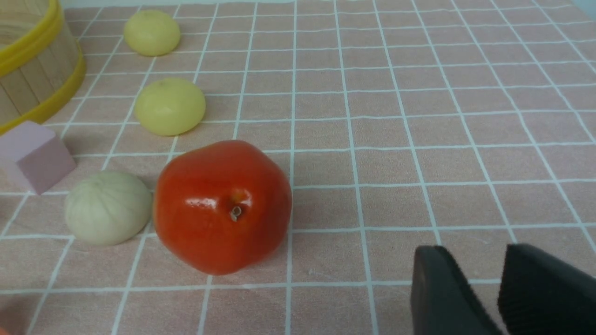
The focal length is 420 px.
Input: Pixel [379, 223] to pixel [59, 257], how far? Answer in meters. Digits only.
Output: 0.214
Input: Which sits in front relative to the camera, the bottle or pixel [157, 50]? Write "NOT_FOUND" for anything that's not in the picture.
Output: NOT_FOUND
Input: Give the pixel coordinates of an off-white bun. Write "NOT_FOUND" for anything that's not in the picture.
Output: [108, 207]
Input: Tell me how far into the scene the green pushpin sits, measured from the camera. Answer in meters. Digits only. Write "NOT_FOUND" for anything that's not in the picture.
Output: NOT_FOUND
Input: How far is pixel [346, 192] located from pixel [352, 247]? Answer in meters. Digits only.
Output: 0.049
